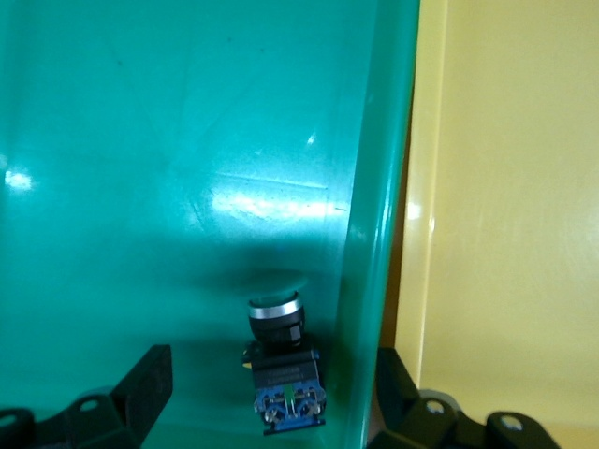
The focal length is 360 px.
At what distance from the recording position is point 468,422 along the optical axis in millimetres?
106

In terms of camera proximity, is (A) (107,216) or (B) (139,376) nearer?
(B) (139,376)

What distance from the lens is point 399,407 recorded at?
11.6cm

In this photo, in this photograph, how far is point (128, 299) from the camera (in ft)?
0.679

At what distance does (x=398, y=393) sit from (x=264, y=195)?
0.129 m

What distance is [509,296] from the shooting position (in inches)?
8.33

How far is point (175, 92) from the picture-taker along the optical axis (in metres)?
0.210

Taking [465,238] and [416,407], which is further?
[465,238]

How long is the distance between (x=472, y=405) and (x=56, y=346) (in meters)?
0.243

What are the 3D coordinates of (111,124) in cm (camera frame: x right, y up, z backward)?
(-11.0, 5.9, -20.9)

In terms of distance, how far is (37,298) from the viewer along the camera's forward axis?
20.6 centimetres

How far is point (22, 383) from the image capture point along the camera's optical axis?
0.670 feet

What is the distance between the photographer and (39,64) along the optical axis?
0.209m

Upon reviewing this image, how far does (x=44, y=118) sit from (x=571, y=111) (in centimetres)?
31.0

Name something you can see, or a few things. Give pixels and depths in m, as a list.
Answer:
- green button (285, 365): 0.182 m

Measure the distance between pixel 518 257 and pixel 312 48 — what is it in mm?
173

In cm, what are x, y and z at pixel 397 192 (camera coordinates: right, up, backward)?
(5.0, 1.8, -18.9)
